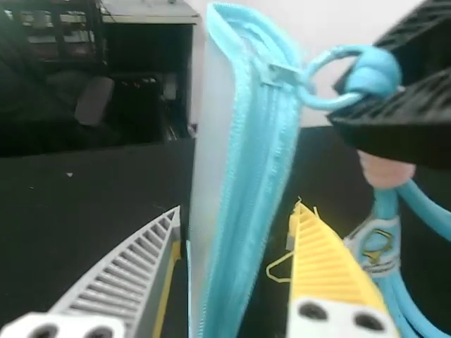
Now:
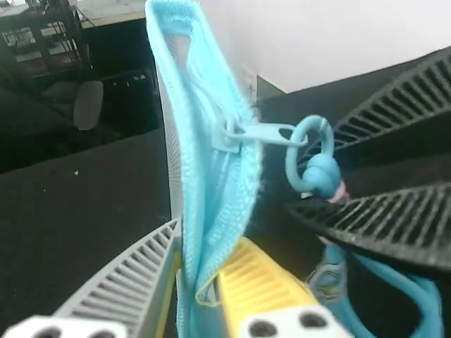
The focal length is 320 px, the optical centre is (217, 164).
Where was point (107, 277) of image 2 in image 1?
on the gripper
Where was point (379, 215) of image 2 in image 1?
on the gripper
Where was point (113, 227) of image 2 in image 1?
hidden
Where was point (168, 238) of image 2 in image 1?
on the gripper
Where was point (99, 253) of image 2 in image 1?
hidden
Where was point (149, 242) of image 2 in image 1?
on the gripper
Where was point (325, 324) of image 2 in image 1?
on the gripper
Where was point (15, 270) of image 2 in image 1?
out of view
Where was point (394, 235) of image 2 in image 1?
on the gripper
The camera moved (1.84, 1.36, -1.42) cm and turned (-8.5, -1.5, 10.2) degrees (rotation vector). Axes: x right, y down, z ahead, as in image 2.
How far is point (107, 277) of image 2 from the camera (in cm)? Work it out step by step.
Same point in image 1: it moves with the camera, so can't triangulate
Depth by eye ≈ 9.6 cm
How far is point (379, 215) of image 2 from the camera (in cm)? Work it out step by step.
Same point in image 1: it moves with the camera, so can't triangulate
Depth by eye ≈ 10.3 cm
